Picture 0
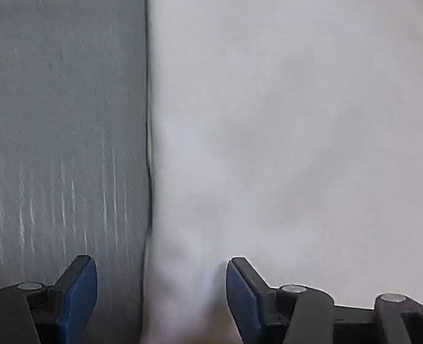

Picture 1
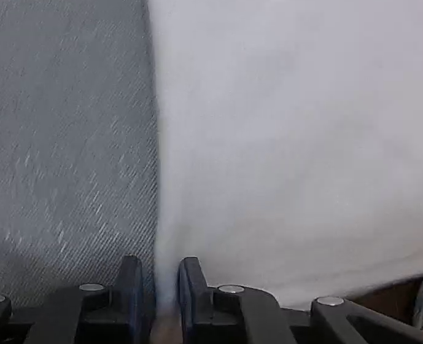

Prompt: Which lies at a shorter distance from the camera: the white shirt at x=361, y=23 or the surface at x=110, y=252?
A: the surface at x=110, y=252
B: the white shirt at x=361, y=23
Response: A

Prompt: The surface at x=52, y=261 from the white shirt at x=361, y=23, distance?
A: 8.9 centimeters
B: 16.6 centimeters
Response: B

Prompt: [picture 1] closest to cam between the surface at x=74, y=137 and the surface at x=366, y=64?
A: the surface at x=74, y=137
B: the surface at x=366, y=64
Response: A

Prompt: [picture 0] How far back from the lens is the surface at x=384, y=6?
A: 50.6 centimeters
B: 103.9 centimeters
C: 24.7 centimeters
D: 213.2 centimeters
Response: C

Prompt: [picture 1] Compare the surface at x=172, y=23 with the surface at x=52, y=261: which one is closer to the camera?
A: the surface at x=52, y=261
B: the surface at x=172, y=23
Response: A

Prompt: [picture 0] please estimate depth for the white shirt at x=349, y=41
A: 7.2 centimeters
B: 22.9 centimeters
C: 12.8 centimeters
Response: B

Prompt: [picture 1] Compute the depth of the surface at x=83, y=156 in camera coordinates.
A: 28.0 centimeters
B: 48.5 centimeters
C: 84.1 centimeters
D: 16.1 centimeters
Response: D

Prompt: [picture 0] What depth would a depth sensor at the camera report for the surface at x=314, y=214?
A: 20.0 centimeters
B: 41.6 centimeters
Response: A

